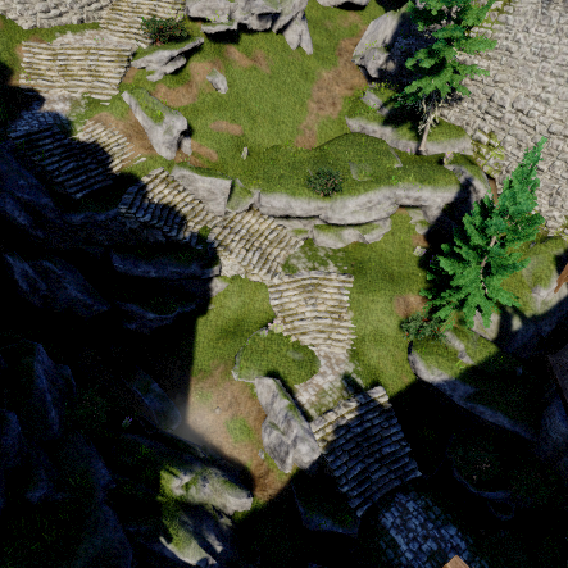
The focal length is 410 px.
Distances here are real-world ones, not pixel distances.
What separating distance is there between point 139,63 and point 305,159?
10078mm

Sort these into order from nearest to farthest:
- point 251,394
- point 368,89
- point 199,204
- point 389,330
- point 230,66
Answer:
point 251,394 < point 389,330 < point 199,204 < point 230,66 < point 368,89

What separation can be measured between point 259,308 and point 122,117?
11.8 metres

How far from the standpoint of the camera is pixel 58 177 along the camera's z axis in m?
18.8

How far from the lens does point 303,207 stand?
861 inches

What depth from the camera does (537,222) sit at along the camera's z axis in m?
16.5

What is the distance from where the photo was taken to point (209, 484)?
15.2m

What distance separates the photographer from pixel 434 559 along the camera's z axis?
583 inches

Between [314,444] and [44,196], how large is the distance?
15561mm

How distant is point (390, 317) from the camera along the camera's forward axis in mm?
19893

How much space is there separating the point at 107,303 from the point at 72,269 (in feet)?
6.94

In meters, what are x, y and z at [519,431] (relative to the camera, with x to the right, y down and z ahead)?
(10.08, 6.41, 17.20)

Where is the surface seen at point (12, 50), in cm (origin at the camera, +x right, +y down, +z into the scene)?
(-1406, -1183, 2231)

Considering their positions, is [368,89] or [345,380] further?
[368,89]

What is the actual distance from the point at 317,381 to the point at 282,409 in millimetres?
2586

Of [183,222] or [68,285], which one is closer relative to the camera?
[68,285]

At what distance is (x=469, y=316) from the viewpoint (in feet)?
61.8

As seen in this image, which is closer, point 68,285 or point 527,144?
point 68,285

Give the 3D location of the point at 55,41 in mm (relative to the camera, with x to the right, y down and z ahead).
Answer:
(-12419, -12911, 23557)

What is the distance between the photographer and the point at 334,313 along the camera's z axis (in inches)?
798

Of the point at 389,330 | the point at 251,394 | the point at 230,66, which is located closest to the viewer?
the point at 251,394

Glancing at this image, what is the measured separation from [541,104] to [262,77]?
1496cm

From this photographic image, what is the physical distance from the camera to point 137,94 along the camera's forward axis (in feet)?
71.6
